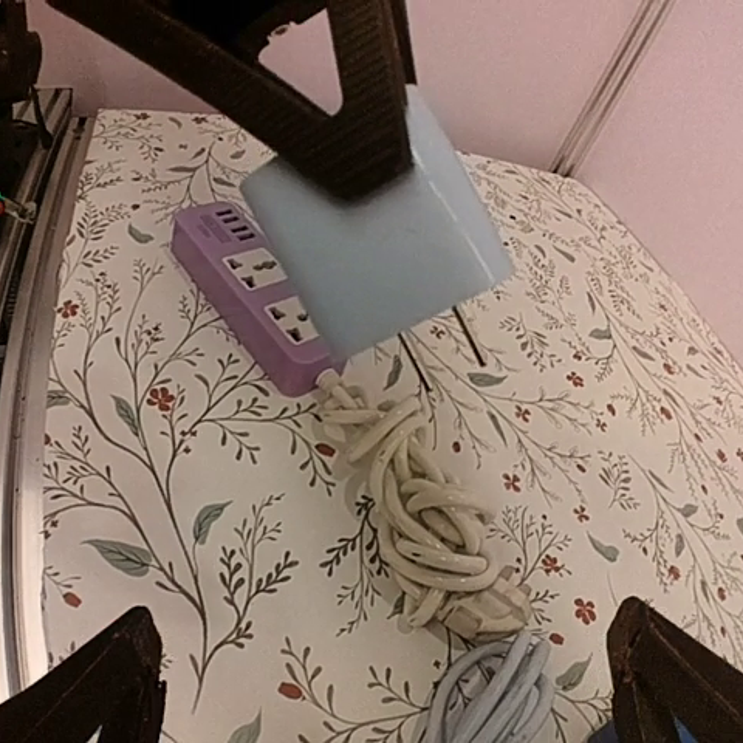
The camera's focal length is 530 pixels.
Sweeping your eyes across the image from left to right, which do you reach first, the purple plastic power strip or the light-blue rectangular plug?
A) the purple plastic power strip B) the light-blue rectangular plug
A)
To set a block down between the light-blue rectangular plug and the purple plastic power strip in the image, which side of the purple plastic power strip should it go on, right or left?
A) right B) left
A)
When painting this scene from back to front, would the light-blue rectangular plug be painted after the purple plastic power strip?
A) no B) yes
B)
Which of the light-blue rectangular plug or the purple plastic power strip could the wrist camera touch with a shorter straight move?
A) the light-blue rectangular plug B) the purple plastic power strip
A)
